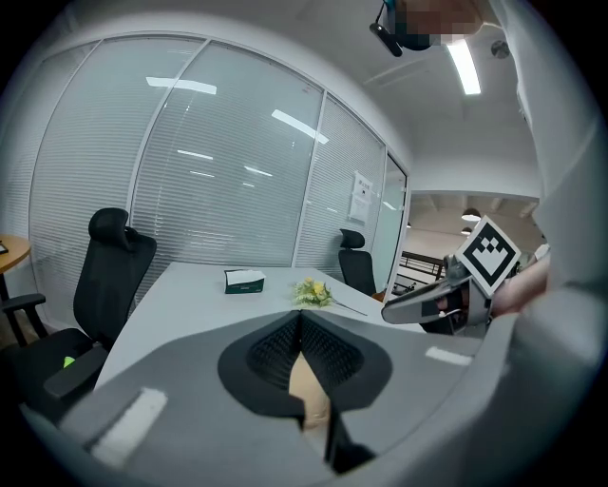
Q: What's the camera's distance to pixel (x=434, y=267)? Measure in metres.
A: I'd say 2.509 metres.
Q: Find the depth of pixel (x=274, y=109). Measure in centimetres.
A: Approximately 79.4 centimetres.
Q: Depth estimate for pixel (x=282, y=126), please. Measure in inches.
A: I'd say 33.7 inches.
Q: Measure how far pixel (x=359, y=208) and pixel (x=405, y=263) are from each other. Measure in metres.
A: The distance is about 2.636 metres.
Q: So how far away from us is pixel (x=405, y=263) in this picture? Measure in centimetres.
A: It's about 302.2 centimetres away.
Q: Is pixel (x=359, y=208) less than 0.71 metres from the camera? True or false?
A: False.
